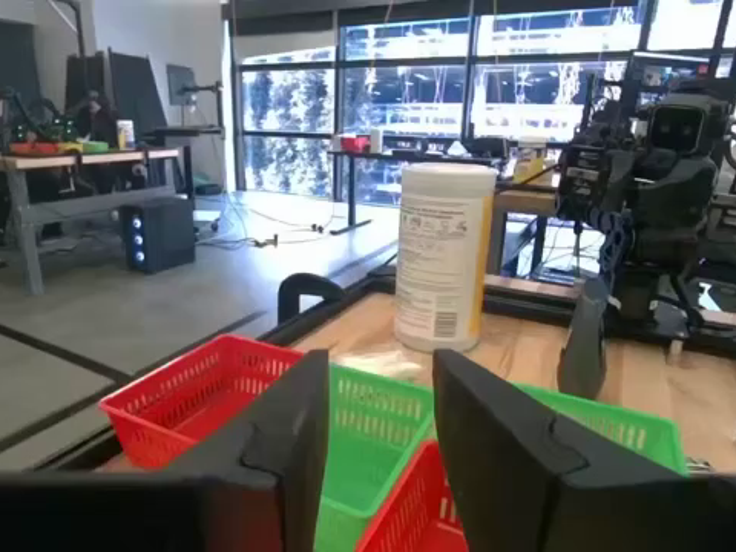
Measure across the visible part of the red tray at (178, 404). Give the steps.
Real size ≈ 15.9 cm
Opposite edges: (119, 440), (285, 349)
Size in pixels = √((285 − 119)² + (440 − 349)²) = 189 px
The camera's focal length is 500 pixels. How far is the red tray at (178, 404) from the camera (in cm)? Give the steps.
Distance = focal length × real size / size in pixels = 500 × 15.9 / 189 = 42.1 cm
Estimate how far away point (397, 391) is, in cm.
42.0
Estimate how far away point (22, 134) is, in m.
3.297
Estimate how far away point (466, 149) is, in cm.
398.1
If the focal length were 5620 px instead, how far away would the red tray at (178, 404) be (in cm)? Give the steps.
Distance = focal length × real size / size in pixels = 5620 × 15.9 / 189 = 472.8 cm
